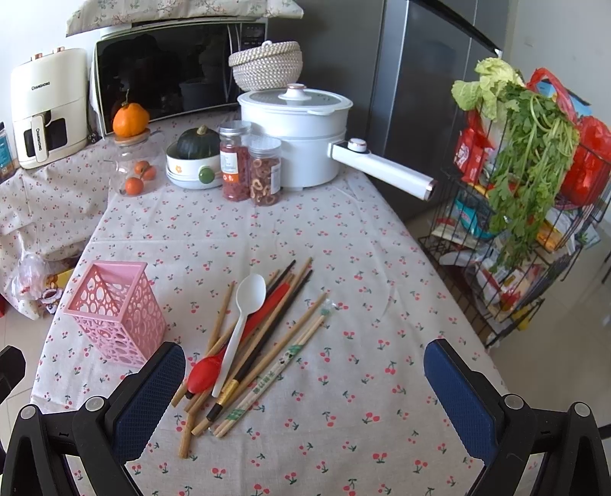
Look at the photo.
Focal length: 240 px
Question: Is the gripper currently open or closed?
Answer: The gripper is open.

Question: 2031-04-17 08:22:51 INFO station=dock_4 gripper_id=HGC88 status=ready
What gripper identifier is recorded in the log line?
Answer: The recorded gripper identifier is HGC88.

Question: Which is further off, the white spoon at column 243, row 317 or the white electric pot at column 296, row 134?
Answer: the white electric pot

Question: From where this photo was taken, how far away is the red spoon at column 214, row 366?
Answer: 266 millimetres

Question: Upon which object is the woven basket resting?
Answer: The woven basket is resting on top of the microwave or the lid of the white pot, in the area where the two meet.

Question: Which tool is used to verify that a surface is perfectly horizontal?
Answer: A spirit level

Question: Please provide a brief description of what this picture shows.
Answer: The picture shows a table with a floral cloth holding chopsticks, two spoons, a pink openwork holder, jars and a white pot, with kitchen appliances behind it and a wire basket of groceries to the right.

